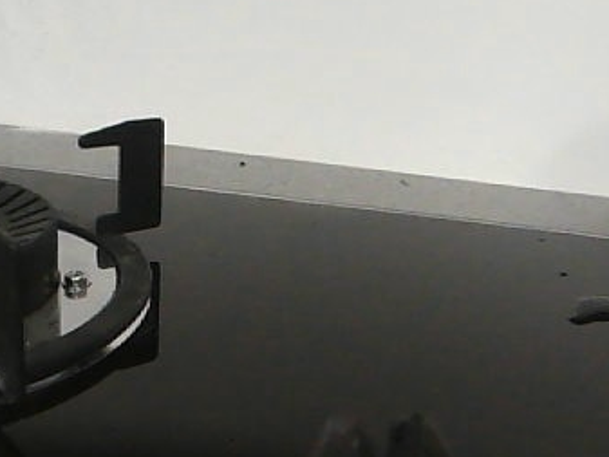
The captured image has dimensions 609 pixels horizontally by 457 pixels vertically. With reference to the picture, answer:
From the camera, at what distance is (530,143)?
55.7cm

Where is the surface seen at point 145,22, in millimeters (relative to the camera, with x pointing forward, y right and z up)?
(560, -97, 127)

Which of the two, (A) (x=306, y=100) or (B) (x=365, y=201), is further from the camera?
(A) (x=306, y=100)

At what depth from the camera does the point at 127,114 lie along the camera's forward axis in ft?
1.914

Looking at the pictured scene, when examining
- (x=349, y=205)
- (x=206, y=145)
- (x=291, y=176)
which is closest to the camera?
(x=349, y=205)

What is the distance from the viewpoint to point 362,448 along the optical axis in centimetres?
10.5

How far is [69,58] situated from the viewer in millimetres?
575

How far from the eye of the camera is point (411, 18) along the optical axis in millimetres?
539

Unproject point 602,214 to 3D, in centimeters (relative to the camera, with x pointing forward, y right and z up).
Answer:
(52.7, 18.0, 0.9)

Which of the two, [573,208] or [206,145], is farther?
[206,145]

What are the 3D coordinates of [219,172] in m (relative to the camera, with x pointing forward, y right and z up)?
(0.544, -0.051, 0.034)

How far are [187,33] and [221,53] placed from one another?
2.4 cm

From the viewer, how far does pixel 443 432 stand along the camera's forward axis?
0.969ft

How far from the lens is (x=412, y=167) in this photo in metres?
0.572

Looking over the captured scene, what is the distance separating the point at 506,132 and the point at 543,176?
38mm

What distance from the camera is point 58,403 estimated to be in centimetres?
29.7

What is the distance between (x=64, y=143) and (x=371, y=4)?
0.683ft

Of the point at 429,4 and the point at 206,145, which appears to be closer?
the point at 429,4

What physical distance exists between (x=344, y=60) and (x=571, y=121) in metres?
0.148

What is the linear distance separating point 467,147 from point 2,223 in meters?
0.309

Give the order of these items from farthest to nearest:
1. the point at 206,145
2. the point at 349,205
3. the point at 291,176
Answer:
the point at 206,145 > the point at 291,176 > the point at 349,205

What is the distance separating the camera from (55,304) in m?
0.343
